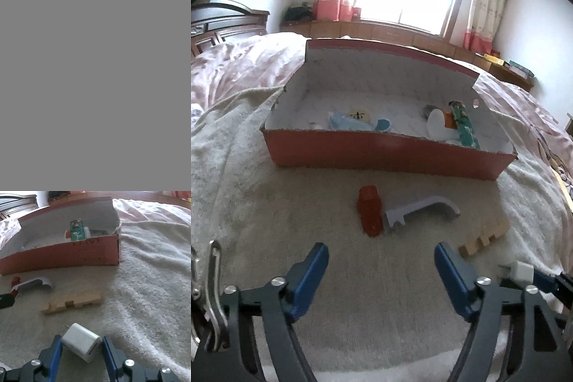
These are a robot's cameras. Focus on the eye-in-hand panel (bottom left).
Operator: Pick the farther one: the spot at pixel column 20, row 324 or the white plug seen at column 81, row 344.
Robot: The spot at pixel column 20, row 324
Operator: In this image, is the spot at pixel column 146, row 365 over 6 centimeters away from the camera?
Robot: Yep
Operator: how far behind the spot at pixel column 147, row 356, depth-wise, is the spot at pixel column 64, row 226? Roughly is fine.
Robot: 21 centimeters
